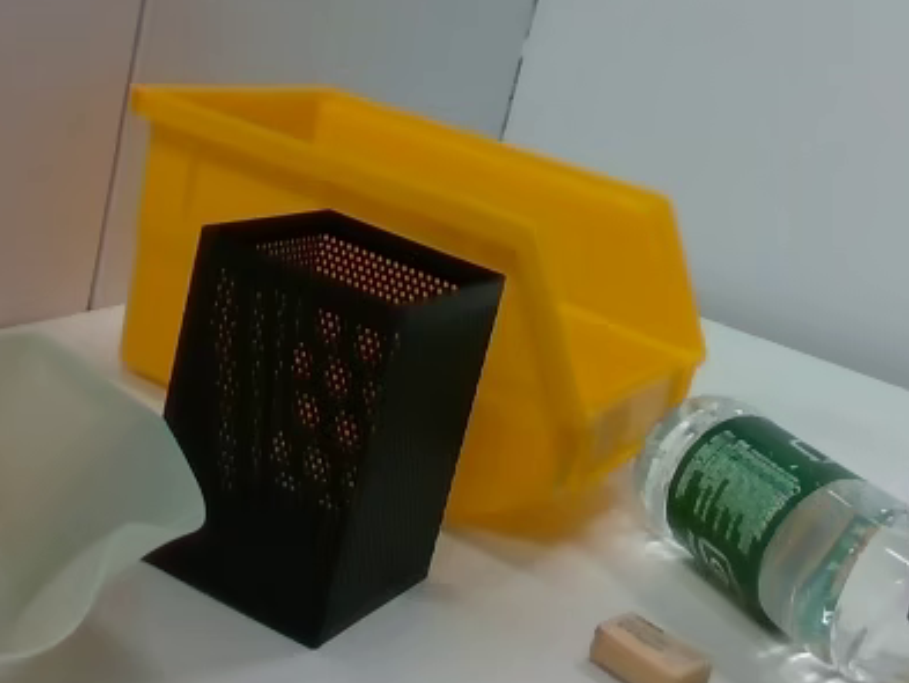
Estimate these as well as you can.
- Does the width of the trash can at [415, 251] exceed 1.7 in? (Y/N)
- Y
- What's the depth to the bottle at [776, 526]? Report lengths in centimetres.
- 48 cm
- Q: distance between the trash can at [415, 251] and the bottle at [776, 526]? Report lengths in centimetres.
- 15 cm
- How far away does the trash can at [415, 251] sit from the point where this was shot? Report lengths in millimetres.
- 465 mm
